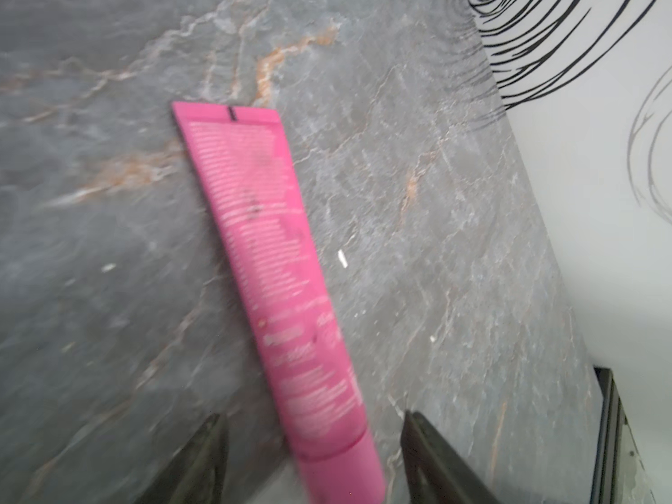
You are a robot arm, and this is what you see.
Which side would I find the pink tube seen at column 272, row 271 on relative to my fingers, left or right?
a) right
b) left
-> b) left
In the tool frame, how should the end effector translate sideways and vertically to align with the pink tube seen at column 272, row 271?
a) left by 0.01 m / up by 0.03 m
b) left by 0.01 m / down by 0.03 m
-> a) left by 0.01 m / up by 0.03 m
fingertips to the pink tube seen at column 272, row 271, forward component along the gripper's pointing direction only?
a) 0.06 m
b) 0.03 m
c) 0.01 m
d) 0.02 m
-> b) 0.03 m
